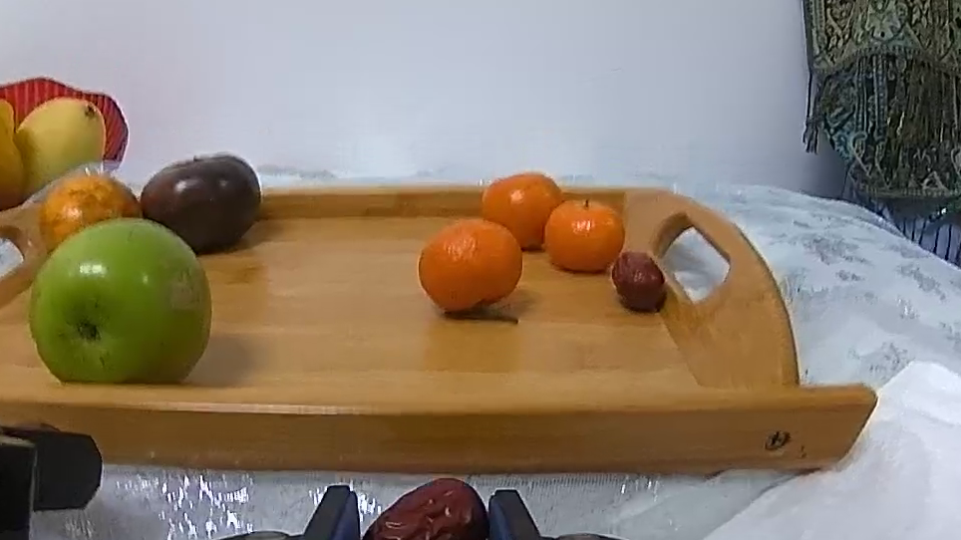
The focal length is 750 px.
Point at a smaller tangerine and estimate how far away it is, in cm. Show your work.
Location: (469, 267)
Edge pixels: (418, 278), (520, 249)
Size in the image = √((520 - 418)² + (278 - 249)²) = 106 px
Actual size ≈ 4.0 cm
Distance = focal length · actual size / size in the image = 750 · 4.0 / 106 = 28.3 cm
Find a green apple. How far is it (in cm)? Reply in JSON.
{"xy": [120, 303], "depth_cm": 20.7}
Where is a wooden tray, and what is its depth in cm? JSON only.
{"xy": [330, 366], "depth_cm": 25.8}
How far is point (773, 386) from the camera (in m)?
0.203
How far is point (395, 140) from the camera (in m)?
0.770
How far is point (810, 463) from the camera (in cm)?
19.6
